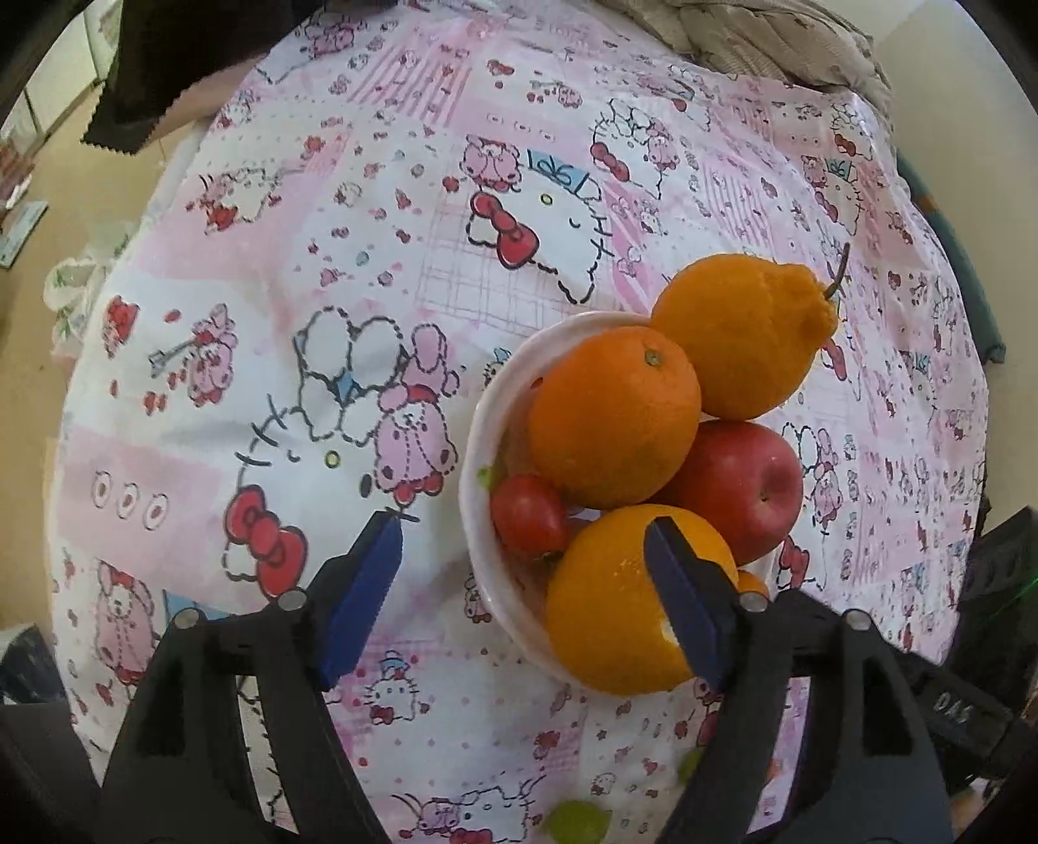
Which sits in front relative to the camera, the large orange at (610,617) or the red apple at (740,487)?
large orange
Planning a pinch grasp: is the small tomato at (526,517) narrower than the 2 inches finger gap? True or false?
True
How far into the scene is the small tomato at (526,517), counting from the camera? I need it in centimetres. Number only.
15.3
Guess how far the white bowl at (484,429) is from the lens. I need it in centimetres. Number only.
16.7
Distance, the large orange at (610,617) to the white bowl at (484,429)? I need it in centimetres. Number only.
9.0
